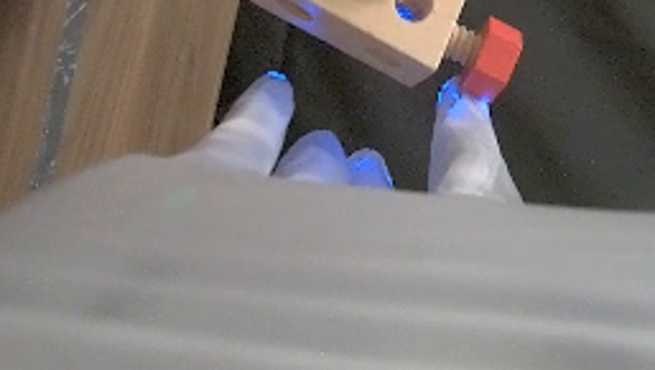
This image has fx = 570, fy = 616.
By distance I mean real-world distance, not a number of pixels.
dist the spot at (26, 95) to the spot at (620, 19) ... 53.2 cm.
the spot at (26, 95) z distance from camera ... 32.8 cm.
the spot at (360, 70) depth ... 58.3 cm.
